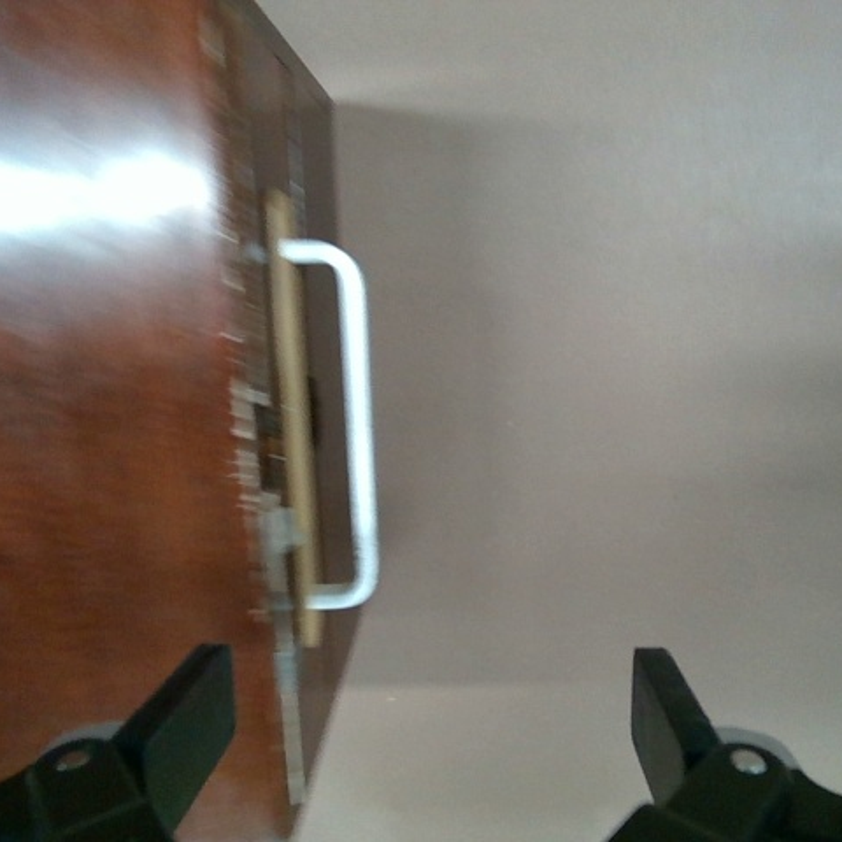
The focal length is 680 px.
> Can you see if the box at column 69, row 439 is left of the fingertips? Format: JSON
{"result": true}
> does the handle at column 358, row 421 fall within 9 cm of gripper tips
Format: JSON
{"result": false}
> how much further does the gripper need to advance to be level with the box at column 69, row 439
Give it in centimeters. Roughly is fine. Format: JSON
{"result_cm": 8}
